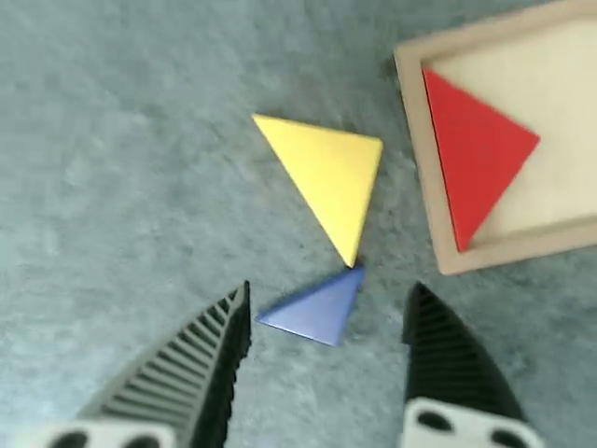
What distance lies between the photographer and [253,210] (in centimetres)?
22.8

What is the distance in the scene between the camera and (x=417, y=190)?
0.217m

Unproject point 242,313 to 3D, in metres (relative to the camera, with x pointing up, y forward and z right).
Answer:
(-0.024, 0.113, -0.014)

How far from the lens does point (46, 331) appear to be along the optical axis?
0.258 m

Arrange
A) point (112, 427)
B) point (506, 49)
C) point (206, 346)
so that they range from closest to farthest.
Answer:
point (112, 427), point (206, 346), point (506, 49)

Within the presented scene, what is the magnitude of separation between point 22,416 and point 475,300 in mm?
292

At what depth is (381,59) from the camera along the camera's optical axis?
204 millimetres

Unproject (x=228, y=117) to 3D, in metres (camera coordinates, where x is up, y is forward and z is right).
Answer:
(0.056, 0.218, -0.035)

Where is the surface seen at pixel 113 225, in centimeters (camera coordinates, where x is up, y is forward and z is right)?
(0.0, 23.7, -10.2)

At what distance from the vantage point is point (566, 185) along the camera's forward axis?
21.0cm

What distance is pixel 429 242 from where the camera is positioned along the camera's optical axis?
0.224 m

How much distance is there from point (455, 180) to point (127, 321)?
0.200 metres

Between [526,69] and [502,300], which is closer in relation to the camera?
[526,69]

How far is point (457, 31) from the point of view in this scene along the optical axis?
198 mm

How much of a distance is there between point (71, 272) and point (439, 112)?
0.221m

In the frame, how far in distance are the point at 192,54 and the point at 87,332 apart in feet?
0.568

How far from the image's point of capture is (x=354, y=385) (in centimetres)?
24.8

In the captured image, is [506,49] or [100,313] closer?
[506,49]

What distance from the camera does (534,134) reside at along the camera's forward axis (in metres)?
0.202

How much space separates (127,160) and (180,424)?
182mm

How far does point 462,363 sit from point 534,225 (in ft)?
0.517

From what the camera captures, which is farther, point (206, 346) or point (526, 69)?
point (526, 69)

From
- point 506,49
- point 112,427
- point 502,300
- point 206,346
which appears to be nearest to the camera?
point 112,427
